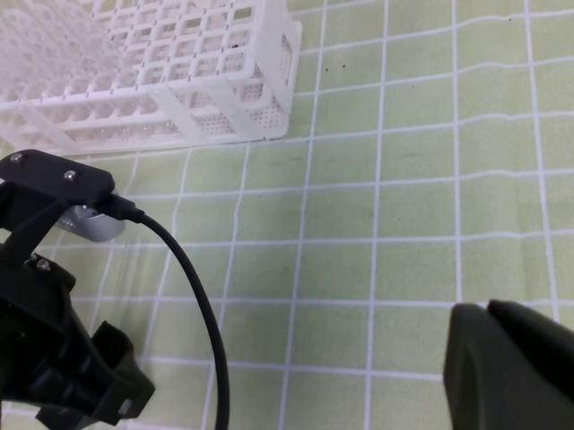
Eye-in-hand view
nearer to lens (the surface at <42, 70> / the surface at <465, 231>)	surface at <465, 231>
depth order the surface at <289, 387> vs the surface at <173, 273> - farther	surface at <173, 273>
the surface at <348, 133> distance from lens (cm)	37
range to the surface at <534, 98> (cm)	33
